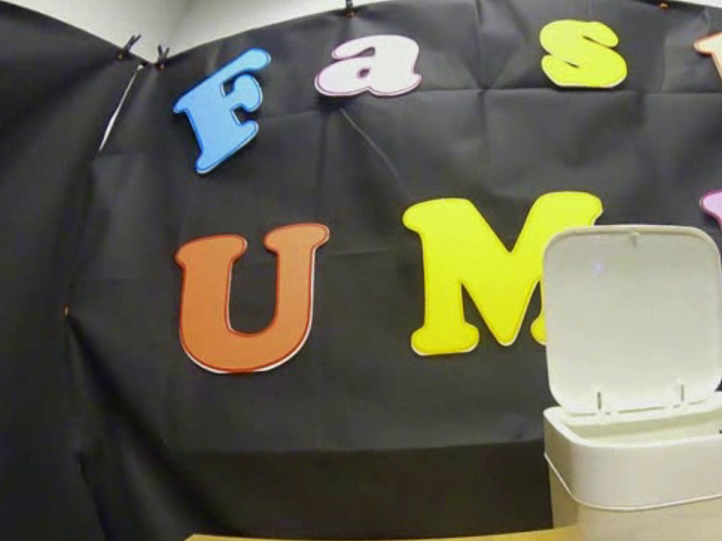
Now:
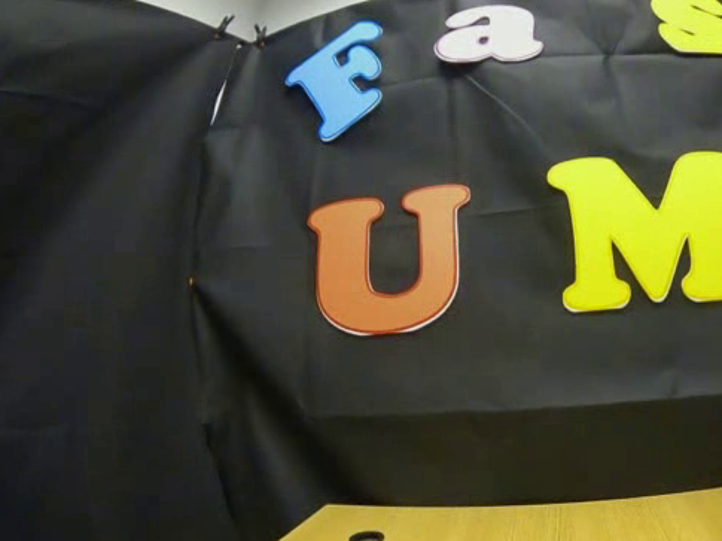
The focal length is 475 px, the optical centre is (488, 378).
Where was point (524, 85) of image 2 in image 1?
[394, 121]
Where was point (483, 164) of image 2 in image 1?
[345, 202]
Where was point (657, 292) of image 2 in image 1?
[505, 336]
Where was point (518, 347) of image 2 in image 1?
[368, 389]
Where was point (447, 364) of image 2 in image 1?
[296, 403]
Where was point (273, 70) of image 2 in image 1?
[165, 96]
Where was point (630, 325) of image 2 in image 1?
[478, 368]
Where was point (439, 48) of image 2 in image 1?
[320, 80]
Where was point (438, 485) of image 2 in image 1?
[291, 520]
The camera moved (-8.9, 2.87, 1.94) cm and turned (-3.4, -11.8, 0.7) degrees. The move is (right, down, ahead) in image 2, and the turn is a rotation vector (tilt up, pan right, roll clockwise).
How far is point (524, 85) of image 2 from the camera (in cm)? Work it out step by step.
Same point in image 1: (394, 121)
Lens distortion: too large to triangulate
Estimated depth ~ 72.2 cm
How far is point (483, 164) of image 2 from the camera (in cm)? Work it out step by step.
Same point in image 1: (345, 202)
Lens distortion: too large to triangulate
Estimated depth ~ 73.8 cm
